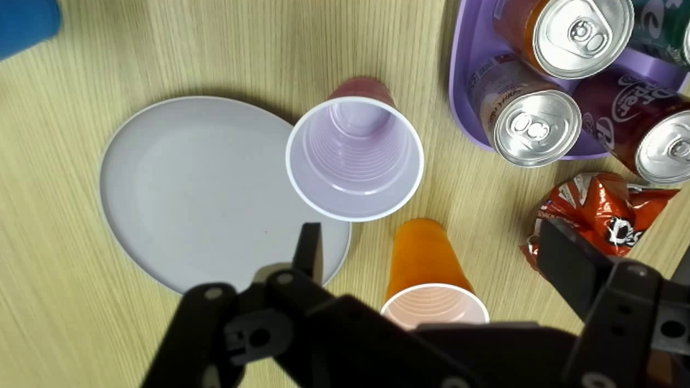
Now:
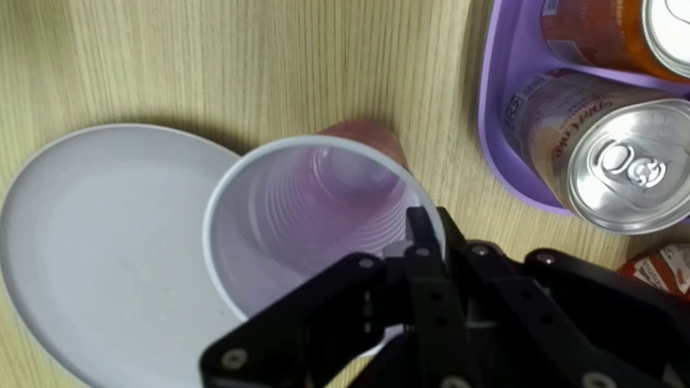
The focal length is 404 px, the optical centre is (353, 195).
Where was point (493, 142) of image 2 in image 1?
[459, 106]
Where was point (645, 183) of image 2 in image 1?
[538, 138]
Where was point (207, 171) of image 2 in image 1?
[254, 129]
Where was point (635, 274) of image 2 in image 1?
[559, 194]
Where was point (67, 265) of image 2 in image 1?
[149, 200]
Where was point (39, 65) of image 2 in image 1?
[126, 52]
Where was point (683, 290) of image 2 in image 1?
[582, 203]
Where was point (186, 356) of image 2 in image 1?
[239, 264]
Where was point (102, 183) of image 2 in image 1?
[175, 139]
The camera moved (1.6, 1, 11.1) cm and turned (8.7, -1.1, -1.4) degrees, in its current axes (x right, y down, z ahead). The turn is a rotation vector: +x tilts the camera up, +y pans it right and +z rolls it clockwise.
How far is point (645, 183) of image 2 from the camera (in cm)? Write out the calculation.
Same point in image 1: (538, 138)
Lens distortion: small
With the camera's turn undone = (538, 138) rotated by (-8.7, 1.1, 1.4) degrees = (546, 204)
Parallax in x = 546 - 645 = -99 px
Pixels from centre = 546 - 353 = 193 px
Depth = (focal length * move right - pixels from centre * move ahead) / parallax = (404 * 1.6 - 193 * 11.1) / (-99) = (646.4 - 2142.3) / (-99) = -1495.9 / (-99) = 15.1 cm
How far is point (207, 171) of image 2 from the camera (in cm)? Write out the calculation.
Same point in image 1: (254, 129)
Lens distortion: small
With the camera's turn undone = (254, 129) rotated by (-8.7, 1.1, 1.4) degrees = (264, 189)
Parallax in x = 264 - 207 = 57 px
Pixels from centre = 264 - 353 = -89 px
Depth = (focal length * move right - pixels from centre * move ahead) / parallax = (404 * 1.6 - (-89) * 11.1) / 57 = (646.4 - (-987.9)) / 57 = 1634.3 / 57 = 28.7 cm
